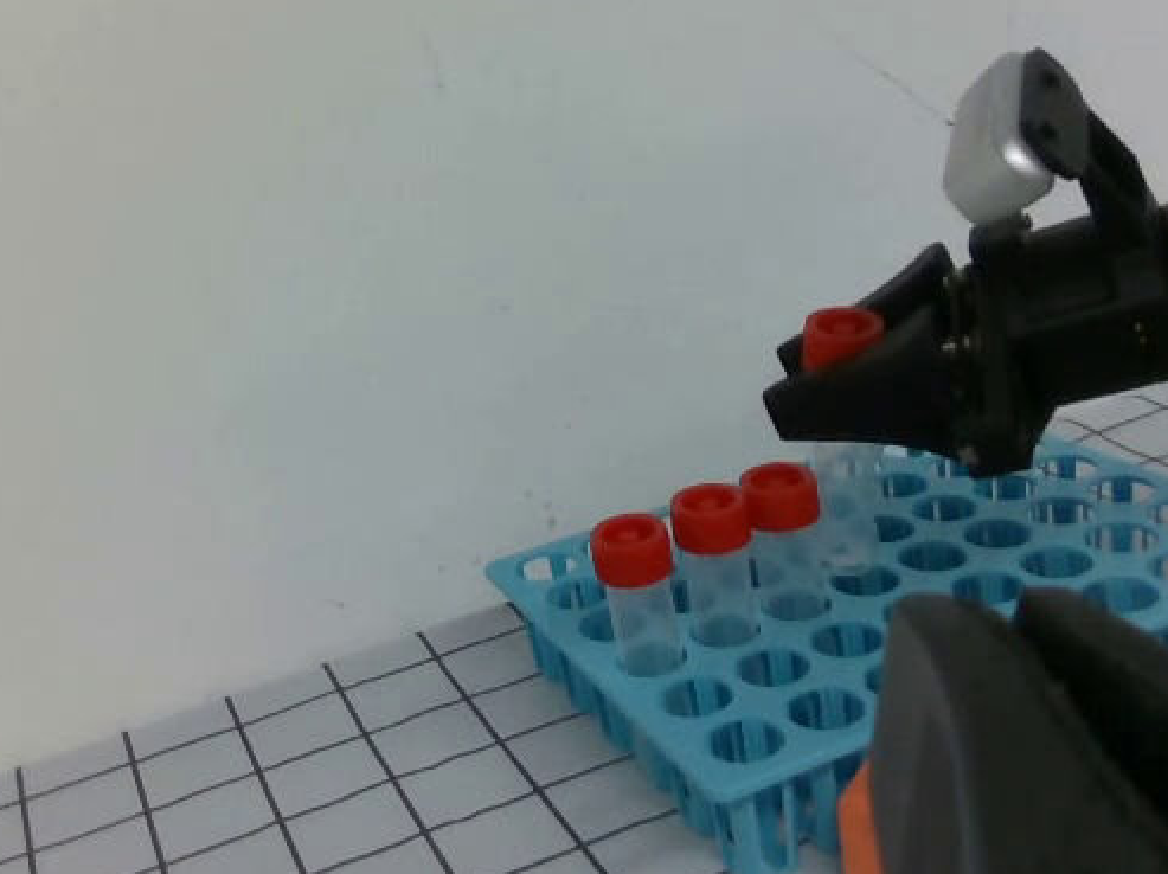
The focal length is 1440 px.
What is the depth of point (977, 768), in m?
0.09
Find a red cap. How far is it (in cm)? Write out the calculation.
Position in the image: (631, 545)
Opposite edges: (591, 550), (671, 550)
Size in pixels = 671 - 591 = 80 px
Real size ≈ 2.8 cm
Depth = focal length × real size / size in pixels = 1440 × 2.8 / 80 = 50.4 cm
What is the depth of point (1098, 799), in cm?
8.1
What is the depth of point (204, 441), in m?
0.61
